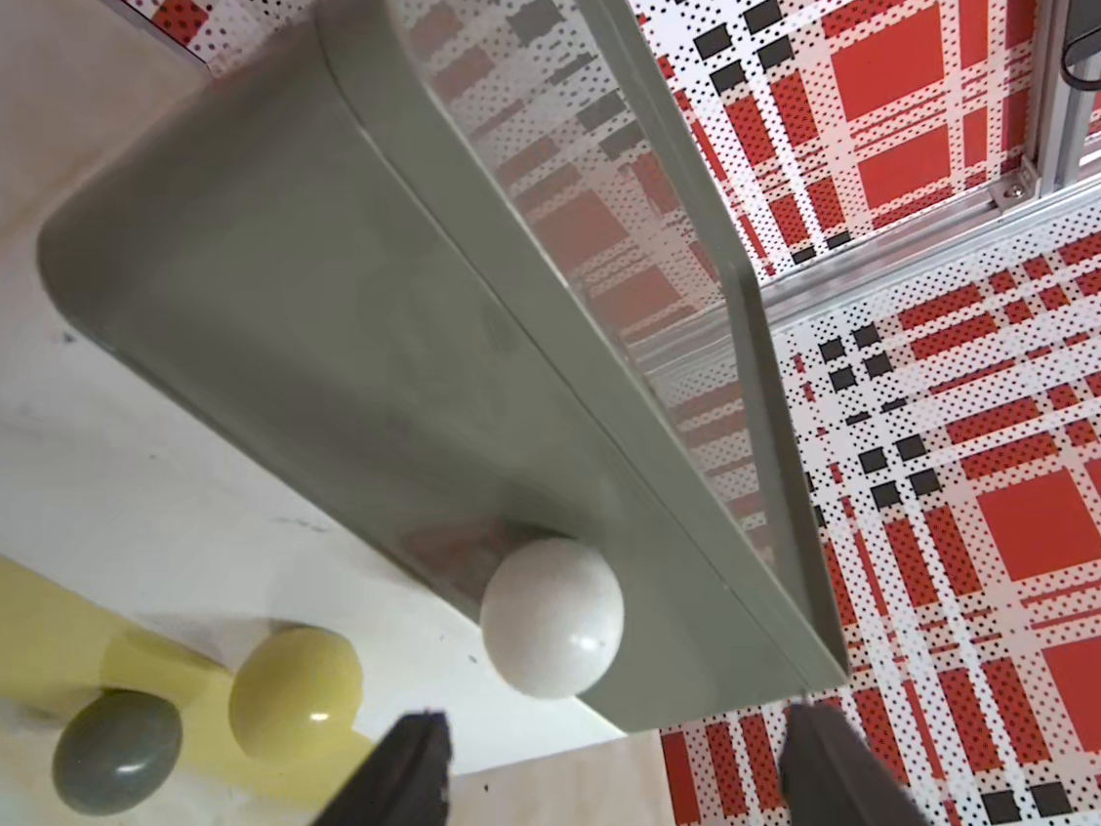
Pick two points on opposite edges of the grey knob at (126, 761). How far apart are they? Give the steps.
Physical span ≈ 2.8 cm
Edge pixels: (78, 713), (155, 790)
Apparent span = sqrt((155 - 78)^2 + (790 - 713)^2) = 109 px
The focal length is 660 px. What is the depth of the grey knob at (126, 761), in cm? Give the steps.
Distance from the camera = focal length * physical span / apparent span = 660 * 2.8 / 109 = 17.0 cm
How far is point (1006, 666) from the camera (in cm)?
50.6
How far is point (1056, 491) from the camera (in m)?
0.526
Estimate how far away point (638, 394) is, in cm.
10.6
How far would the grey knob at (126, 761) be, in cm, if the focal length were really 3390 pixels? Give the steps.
Distance from the camera = focal length * physical span / apparent span = 3390 * 2.8 / 109 = 87.1 cm
